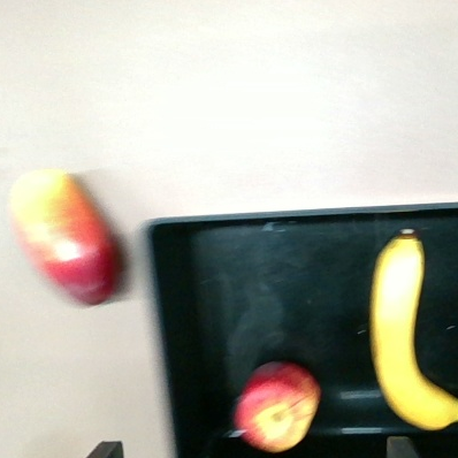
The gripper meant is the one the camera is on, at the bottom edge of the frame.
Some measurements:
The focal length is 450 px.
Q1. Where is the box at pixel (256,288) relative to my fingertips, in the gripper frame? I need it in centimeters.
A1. The hand-frame displacement from the fingertips to the box at pixel (256,288) is 1.9 cm to the left, 3.3 cm up and 25.5 cm forward.

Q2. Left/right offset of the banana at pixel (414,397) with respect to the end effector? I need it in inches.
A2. 4.9 in to the right, roughly.

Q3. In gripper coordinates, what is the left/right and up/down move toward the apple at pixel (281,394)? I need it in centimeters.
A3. Shift 0.5 cm to the right and 5.1 cm down.

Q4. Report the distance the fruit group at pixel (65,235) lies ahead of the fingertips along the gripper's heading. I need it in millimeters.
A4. Around 206 mm to go.

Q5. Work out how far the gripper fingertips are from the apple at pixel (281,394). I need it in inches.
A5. Approximately 8.4 in.

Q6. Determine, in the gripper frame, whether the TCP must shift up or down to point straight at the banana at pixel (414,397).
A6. It's down.

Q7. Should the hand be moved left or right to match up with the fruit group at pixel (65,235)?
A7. Left, that's it.

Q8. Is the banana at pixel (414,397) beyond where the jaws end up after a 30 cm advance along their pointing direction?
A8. no

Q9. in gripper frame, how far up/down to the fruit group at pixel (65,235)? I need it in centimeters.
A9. It's 8.2 cm up.

